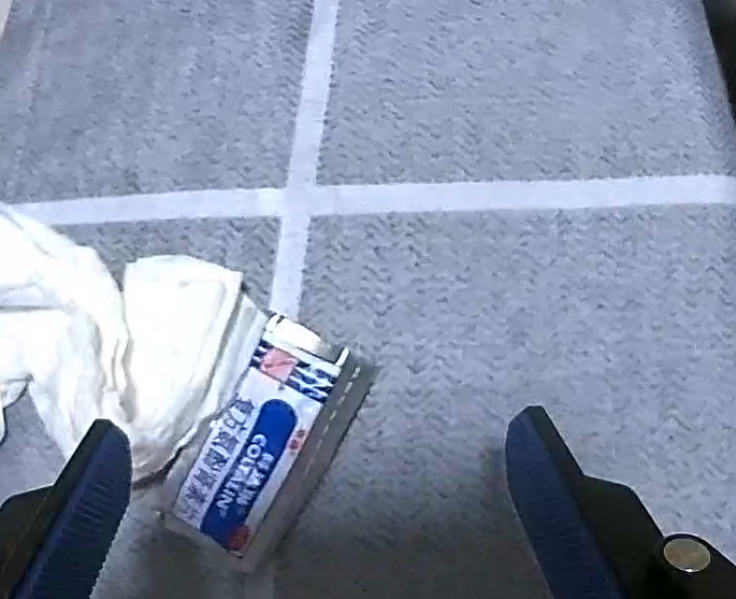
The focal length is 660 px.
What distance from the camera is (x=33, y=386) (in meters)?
0.160

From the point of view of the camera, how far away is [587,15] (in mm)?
165

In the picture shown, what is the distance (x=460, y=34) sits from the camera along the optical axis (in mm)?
167

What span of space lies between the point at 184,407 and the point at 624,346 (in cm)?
10.2

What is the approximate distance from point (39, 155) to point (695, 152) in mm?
184

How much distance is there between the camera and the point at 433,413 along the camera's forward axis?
0.494 feet

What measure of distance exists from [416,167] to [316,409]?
64 mm

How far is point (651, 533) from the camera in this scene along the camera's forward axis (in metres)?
0.084

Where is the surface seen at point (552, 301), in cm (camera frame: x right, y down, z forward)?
(4.4, 0.1, 15.2)

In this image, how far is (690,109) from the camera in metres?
0.157

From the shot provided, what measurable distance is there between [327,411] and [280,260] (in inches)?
1.56

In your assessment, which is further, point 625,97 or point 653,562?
point 625,97

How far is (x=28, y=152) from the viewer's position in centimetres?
17.5

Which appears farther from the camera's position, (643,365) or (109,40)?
(109,40)

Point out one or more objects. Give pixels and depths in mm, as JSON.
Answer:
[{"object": "crumpled white tissue", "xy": [126, 334], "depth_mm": 150}]

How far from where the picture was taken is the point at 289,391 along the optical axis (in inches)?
5.73

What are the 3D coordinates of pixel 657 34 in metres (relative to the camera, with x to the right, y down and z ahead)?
(0.082, -0.072, 0.162)
